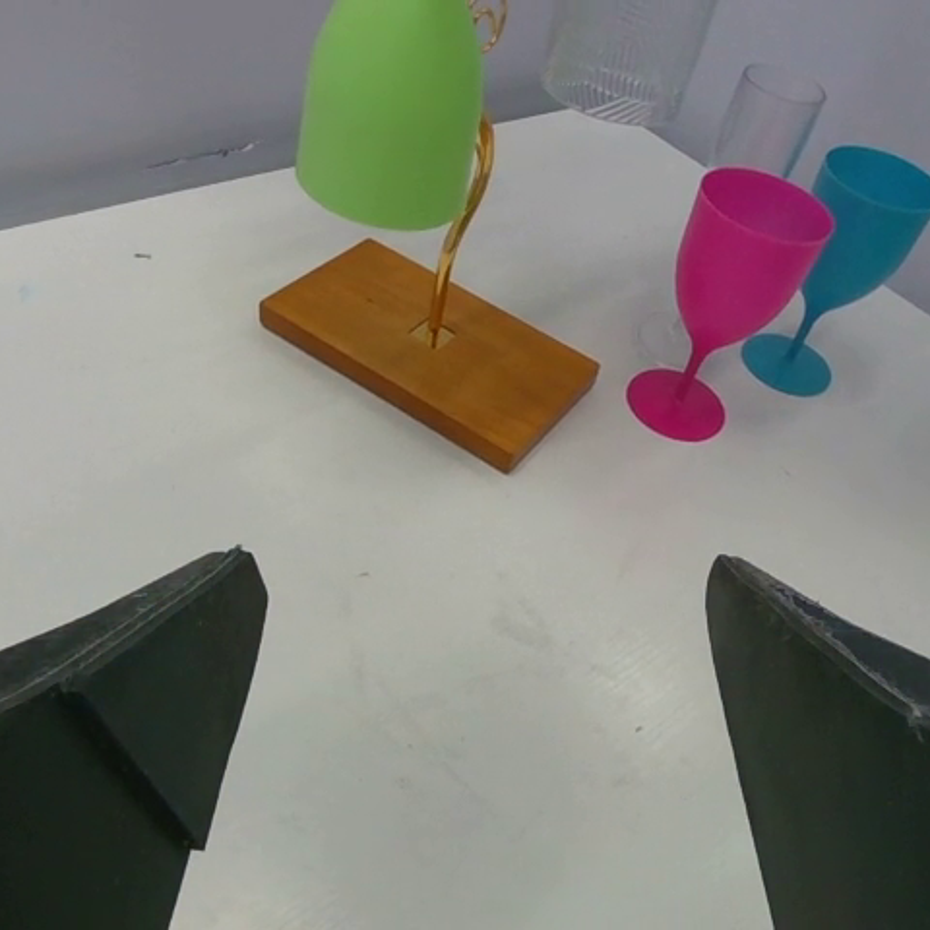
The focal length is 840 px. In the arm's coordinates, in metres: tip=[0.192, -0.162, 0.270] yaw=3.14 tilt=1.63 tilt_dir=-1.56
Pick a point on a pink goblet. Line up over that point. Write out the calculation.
Pink goblet: pixel (733, 237)
Spot straight below the gripper: below the image
Gap right in the image ≈ 0.152 m
Gap up in the image ≈ 0.335 m
Image right, in the arm's axes = (cos(yaw), sin(yaw)) = (cos(3.14), sin(3.14)) = (-1.000, 0.002)
Image up, in the arm's axes = (-sin(yaw), cos(yaw)) = (-0.002, -1.000)
Move = gap right * image right + gap up * image up = 0.152 * (-1.000, 0.002) + 0.335 * (-0.002, -1.000) = (-0.153, -0.335) m
New position = tip + move = (0.192, -0.162) + (-0.153, -0.335) = (0.039, -0.497) m
Distance to move = sqrt((-0.153)^2 + (-0.335)^2) = 0.368 m
Already lined up (within 0.02 m)? 0.368 >= 0.02, so no
